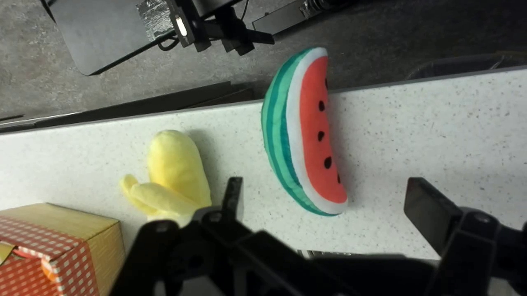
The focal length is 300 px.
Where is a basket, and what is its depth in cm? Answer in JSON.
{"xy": [80, 267], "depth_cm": 32.0}
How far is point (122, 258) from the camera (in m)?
0.400
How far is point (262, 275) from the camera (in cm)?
8.4
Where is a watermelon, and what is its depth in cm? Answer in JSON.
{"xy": [306, 132], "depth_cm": 21.3}
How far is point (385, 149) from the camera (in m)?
0.241
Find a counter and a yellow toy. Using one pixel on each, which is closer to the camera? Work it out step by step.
Counter: at (412, 132), depth: about 23.1 cm
Yellow toy: at (177, 165), depth: about 26.8 cm
Compare the depths: 23.1 < 26.8
Closer: counter
